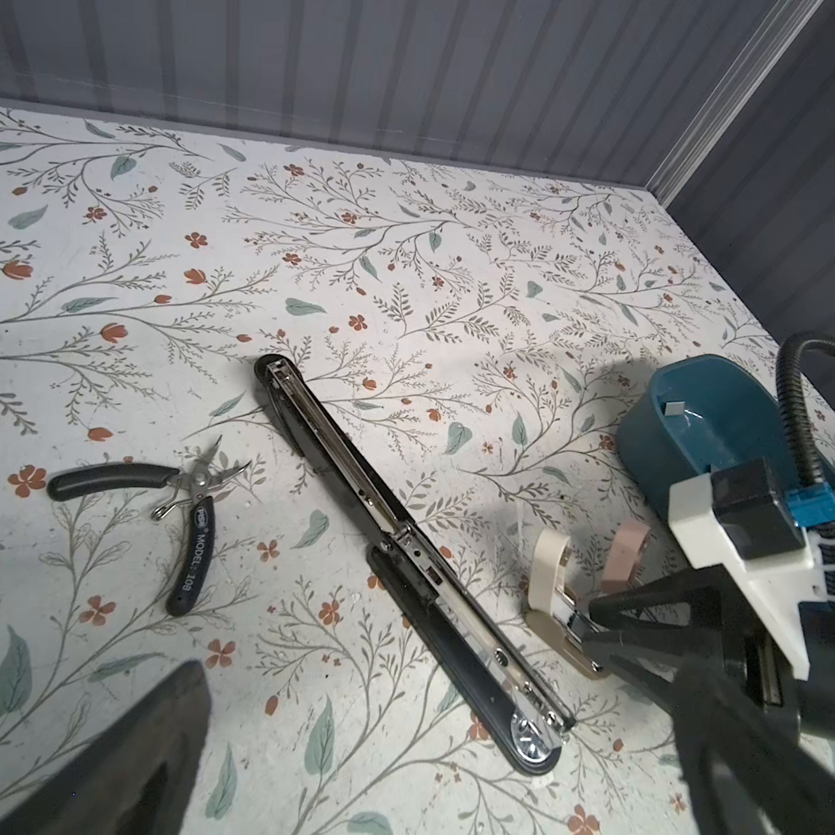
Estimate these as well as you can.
### Depth of the pliers from the viewer in centimeters? Number only.
25.5

### lateral delta fingertips to the pliers
(in centimeters) Number only. Positive means right.
-18.1

